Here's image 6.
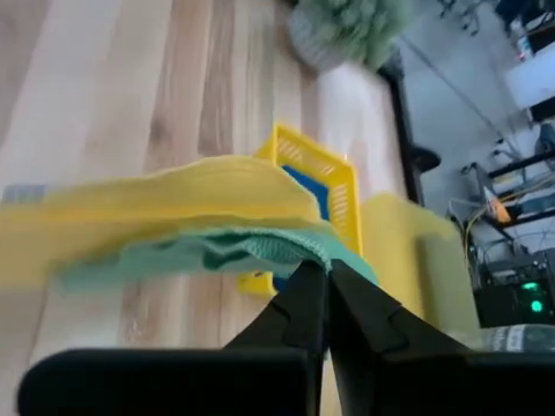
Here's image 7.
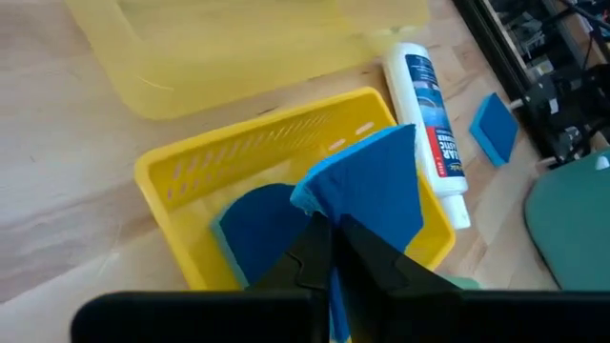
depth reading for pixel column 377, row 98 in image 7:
19.9 cm
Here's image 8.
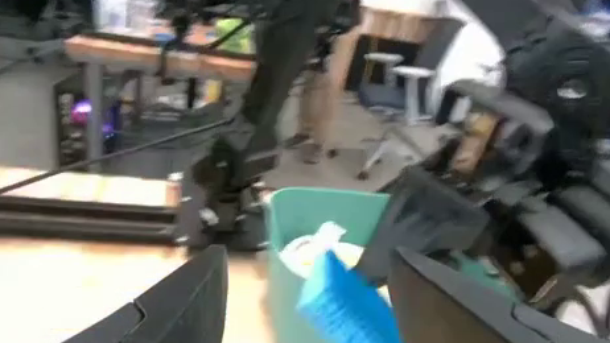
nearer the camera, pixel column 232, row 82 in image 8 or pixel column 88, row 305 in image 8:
Pixel column 88, row 305 in image 8
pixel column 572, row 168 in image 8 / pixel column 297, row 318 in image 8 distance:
25.5 cm
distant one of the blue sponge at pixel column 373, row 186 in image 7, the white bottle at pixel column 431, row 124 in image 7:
The white bottle
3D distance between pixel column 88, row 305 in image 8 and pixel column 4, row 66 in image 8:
427.3 cm
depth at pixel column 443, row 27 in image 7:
45.4 cm
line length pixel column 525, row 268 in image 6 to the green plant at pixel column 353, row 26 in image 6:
285.7 cm
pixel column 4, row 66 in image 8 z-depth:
371.8 cm
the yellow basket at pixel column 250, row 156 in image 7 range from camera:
16.7 cm
